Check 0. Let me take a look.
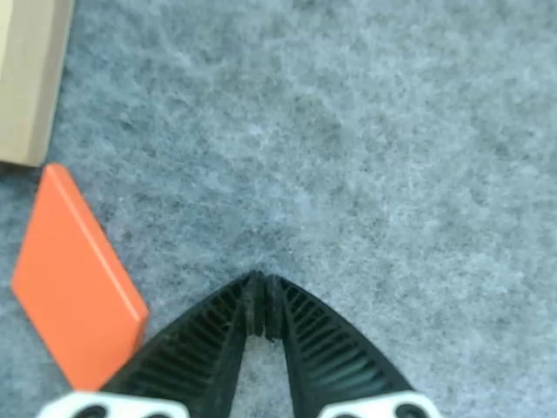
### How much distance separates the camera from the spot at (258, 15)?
Approx. 5 in.

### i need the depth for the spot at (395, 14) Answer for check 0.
Approx. 5 in.

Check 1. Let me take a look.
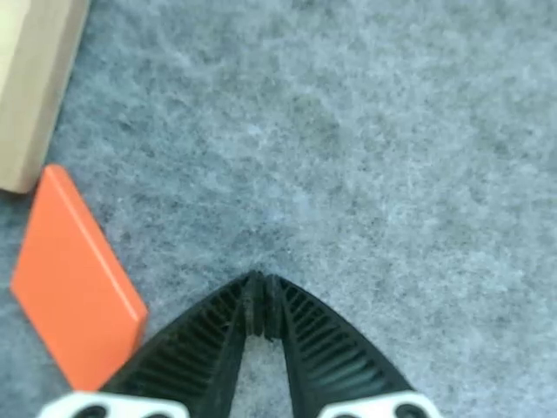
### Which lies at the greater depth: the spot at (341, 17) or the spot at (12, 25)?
The spot at (341, 17).

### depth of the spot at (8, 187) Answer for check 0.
Approx. 5 in.

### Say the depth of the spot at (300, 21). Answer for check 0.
Approx. 5 in.

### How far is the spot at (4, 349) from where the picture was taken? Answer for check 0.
Approx. 5 in.

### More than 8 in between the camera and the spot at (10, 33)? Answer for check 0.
No.

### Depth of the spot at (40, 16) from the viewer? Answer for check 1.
Approx. 4 in.

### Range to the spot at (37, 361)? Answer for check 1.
Approx. 5 in.

